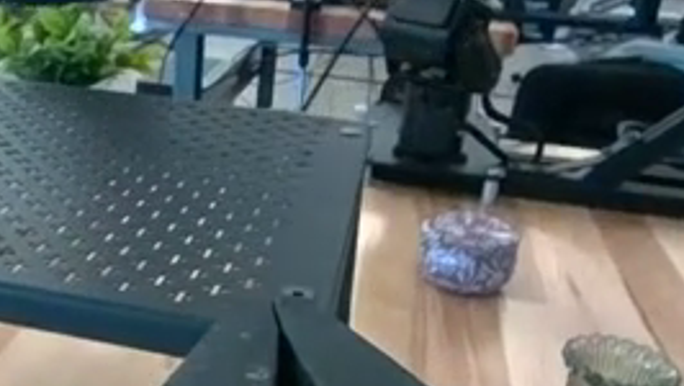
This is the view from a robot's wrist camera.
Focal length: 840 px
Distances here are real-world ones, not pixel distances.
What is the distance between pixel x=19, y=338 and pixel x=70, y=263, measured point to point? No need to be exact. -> ~23 centimeters
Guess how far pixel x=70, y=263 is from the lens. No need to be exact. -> I'd estimate 24 centimeters.
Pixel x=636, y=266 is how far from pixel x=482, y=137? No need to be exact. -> Close to 18 centimeters.
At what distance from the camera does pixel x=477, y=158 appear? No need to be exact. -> Maybe 78 centimeters.
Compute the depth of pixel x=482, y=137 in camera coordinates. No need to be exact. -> Looks like 78 centimeters.
